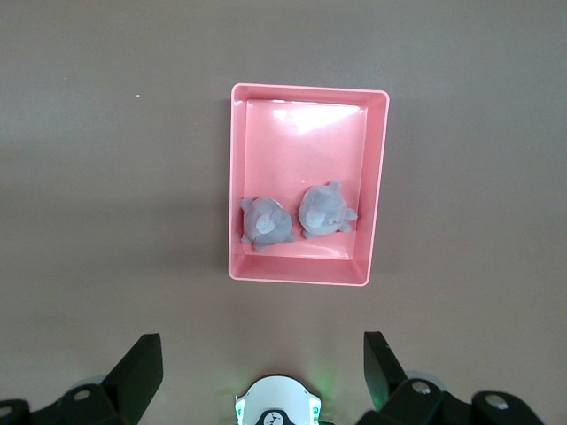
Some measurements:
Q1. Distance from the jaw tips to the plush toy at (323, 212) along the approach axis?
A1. Around 16.9 inches to go.

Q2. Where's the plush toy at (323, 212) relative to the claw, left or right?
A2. Going by the photo, right.

